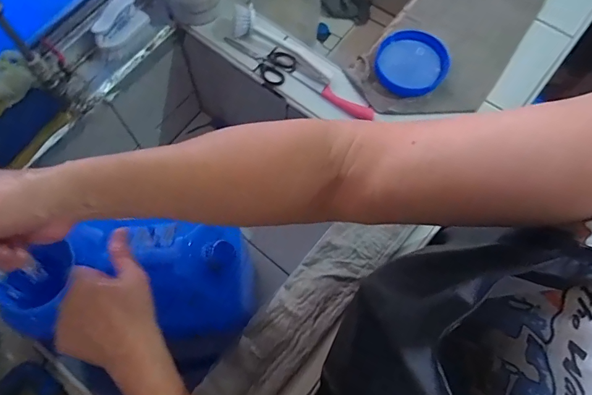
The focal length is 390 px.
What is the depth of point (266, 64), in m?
0.71
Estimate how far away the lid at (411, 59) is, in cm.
68.9
